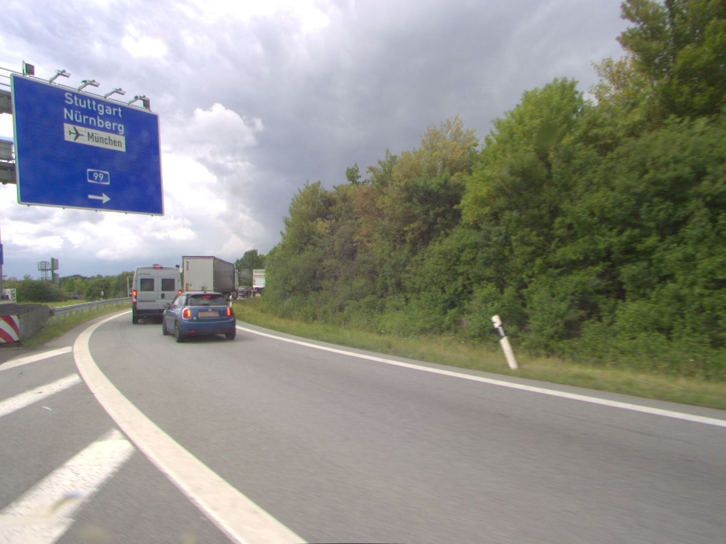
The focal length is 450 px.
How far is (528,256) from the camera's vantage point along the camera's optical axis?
40.2 ft

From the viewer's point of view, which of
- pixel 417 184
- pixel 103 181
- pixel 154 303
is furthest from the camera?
pixel 103 181

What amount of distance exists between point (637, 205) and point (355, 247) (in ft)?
53.3

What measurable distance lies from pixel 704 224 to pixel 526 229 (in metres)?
3.91

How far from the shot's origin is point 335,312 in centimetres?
2008

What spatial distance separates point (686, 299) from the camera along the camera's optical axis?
9261 mm

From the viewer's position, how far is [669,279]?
10.5 m

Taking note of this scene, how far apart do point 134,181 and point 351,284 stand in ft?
43.7

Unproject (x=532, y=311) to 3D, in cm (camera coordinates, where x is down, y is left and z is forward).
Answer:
(95, -422, 1128)

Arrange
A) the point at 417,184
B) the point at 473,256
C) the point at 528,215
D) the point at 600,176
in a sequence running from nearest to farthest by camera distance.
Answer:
the point at 600,176
the point at 528,215
the point at 473,256
the point at 417,184

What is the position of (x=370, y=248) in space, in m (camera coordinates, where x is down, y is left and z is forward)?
(-1.01, -0.34, 20.06)

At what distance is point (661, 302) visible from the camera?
960 cm

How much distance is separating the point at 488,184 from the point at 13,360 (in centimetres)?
1283

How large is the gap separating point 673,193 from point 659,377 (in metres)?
4.52

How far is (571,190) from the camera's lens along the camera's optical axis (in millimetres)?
11536

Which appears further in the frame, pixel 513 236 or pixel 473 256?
pixel 473 256

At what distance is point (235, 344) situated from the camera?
12.3 m

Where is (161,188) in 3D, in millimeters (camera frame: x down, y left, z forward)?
(-4610, 11531, 25223)

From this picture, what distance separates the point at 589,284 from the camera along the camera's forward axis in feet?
36.3

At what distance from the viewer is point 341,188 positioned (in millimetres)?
32844

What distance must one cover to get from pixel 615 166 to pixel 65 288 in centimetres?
7446

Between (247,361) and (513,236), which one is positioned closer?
(247,361)

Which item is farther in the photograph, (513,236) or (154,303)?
(154,303)
